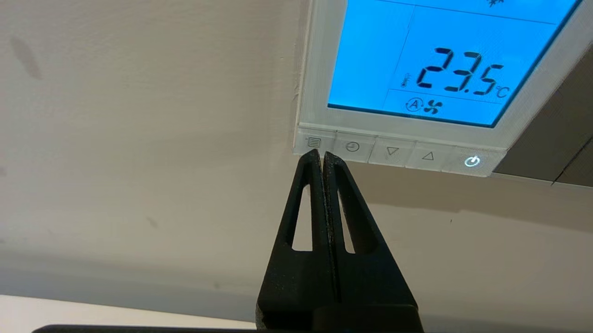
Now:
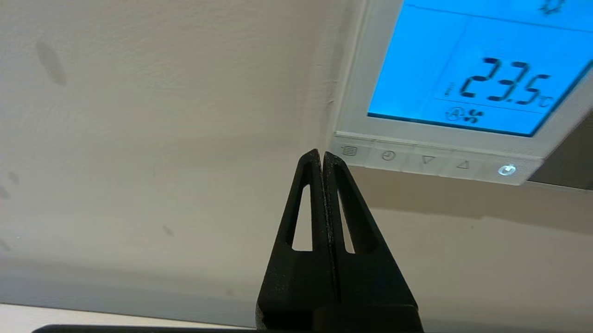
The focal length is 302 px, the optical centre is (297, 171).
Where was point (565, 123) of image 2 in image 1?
[524, 114]
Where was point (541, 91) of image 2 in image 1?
[497, 81]
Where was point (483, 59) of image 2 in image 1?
[435, 49]
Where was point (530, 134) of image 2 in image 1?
[491, 125]
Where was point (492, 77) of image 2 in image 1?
[446, 67]
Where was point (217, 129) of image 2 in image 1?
[189, 122]
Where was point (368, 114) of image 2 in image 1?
[328, 104]
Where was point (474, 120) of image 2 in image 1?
[434, 111]
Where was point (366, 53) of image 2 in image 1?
[320, 44]
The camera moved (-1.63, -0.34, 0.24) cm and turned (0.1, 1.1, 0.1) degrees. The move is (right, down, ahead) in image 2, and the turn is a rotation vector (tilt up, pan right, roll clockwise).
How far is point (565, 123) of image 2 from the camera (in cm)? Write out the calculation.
In image 1: (524, 114)
Lens distortion: small
Corrected for the turn = (524, 114) rotated by (-0.1, -1.1, -0.1) degrees = (515, 115)
Shift in x = 515 − 565 = -50 px
Pixels from centre = 515 − 297 = 218 px
Depth = (focal length × move right − pixels from centre × move ahead) / shift = (302 × (-1.63) − 218 × 0.24) / (-50) = (-492.26 − 52.32) / (-50) = -544.58 / (-50) = 10.9 cm
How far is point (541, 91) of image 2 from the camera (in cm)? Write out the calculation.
In image 1: (497, 81)
Lens distortion: small
Corrected for the turn = (497, 81) rotated by (-0.1, -1.1, -0.1) degrees = (489, 82)
Shift in x = 489 − 541 = -52 px
Pixels from centre = 489 − 297 = 192 px
Depth = (focal length × move right − pixels from centre × move ahead) / shift = (302 × (-1.63) − 192 × 0.24) / (-52) = (-492.26 − 46.08) / (-52) = -538.34 / (-52) = 10.4 cm
